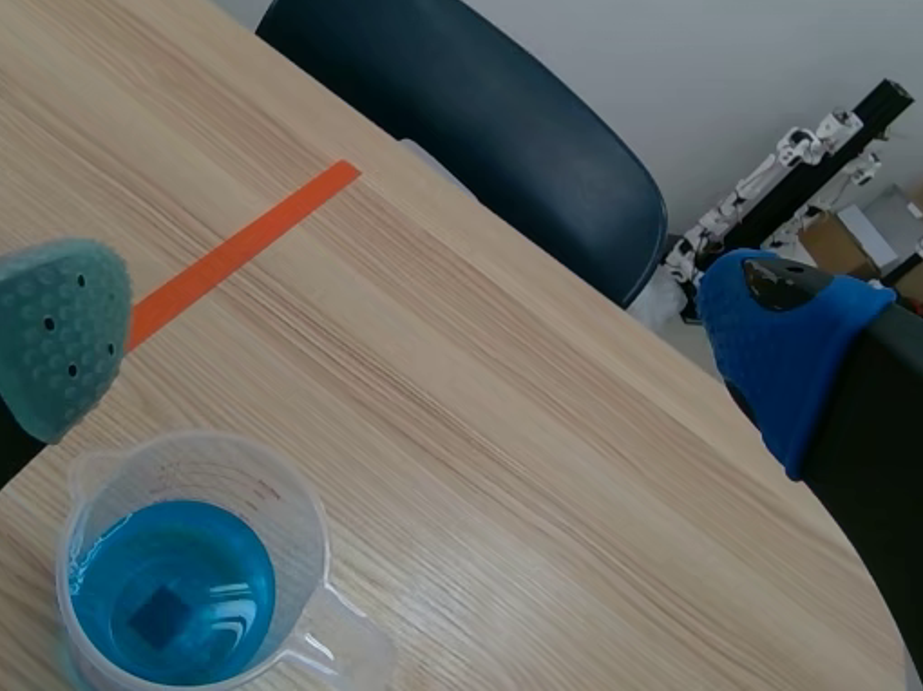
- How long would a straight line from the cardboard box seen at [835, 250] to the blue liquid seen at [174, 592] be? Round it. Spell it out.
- Eighty-three inches.
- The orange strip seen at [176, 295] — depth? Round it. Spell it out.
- Sixteen inches.
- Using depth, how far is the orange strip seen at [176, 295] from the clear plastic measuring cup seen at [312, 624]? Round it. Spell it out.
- Eight inches.
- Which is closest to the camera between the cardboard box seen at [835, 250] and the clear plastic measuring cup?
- The clear plastic measuring cup.
